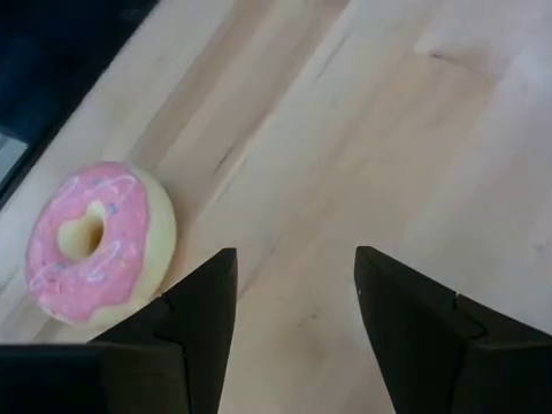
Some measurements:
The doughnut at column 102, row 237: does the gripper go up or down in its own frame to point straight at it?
You'd move down.

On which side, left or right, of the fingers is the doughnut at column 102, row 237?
Going by the photo, left.

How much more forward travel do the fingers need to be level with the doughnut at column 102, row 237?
Still 7.4 cm.

